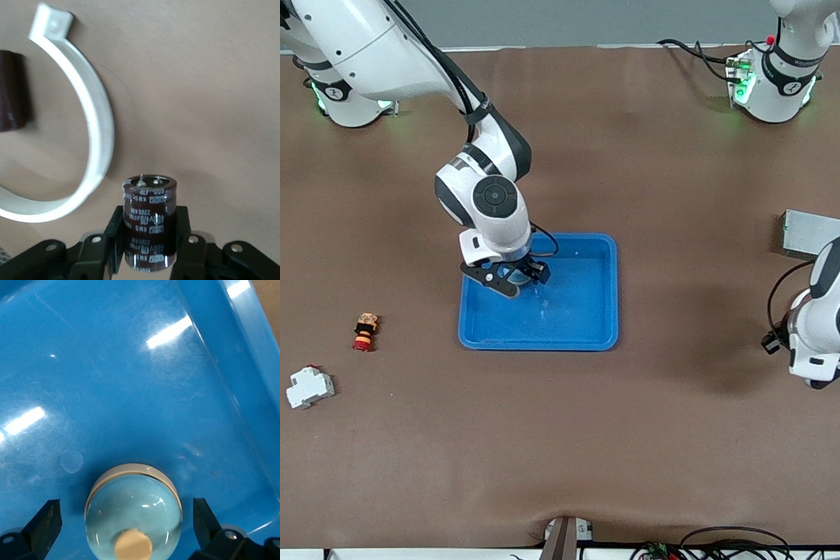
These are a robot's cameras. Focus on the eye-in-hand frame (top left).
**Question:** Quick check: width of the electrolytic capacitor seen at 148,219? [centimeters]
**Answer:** around 2.8cm

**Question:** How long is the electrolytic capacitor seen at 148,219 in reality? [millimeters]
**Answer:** around 51mm

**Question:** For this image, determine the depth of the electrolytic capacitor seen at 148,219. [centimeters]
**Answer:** around 12.8cm

